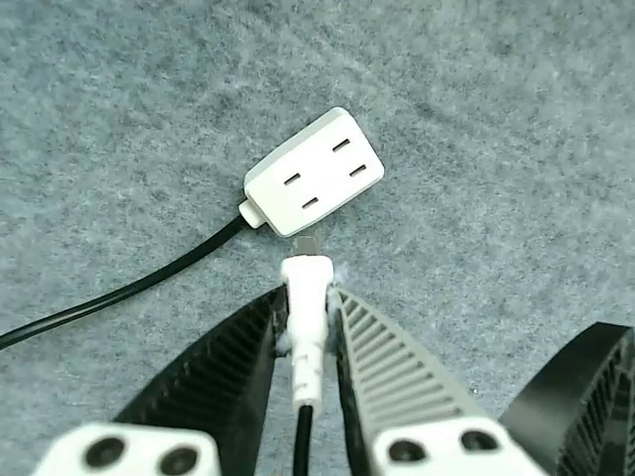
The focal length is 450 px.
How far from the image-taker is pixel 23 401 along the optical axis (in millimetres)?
204

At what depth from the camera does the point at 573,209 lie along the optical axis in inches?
8.64

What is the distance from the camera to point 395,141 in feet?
0.628

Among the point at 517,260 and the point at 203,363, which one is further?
the point at 517,260

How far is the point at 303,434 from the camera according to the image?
106 millimetres

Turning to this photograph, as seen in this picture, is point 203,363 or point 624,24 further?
point 624,24

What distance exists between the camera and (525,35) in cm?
18.5

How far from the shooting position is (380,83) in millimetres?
182

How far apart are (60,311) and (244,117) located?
0.374 ft

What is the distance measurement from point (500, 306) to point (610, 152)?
3.54 inches

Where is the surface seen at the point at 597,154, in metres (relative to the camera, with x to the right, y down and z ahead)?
(0.131, -0.040, 0.210)

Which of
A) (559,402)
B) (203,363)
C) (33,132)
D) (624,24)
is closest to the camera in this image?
(203,363)

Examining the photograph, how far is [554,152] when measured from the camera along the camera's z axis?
0.206 metres

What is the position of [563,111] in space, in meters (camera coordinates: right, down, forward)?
(0.108, -0.056, 0.199)

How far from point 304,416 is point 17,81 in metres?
0.152

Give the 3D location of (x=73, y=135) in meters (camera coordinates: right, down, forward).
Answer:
(-0.091, -0.039, 0.169)

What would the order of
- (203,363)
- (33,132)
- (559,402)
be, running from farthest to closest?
(33,132) > (559,402) > (203,363)

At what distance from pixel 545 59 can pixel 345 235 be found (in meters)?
0.112

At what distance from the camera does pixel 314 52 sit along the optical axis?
173mm

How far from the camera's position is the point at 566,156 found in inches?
8.19

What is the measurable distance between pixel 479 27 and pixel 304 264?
0.408 feet

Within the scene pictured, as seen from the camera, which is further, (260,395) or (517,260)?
(517,260)

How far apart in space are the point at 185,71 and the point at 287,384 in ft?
0.502
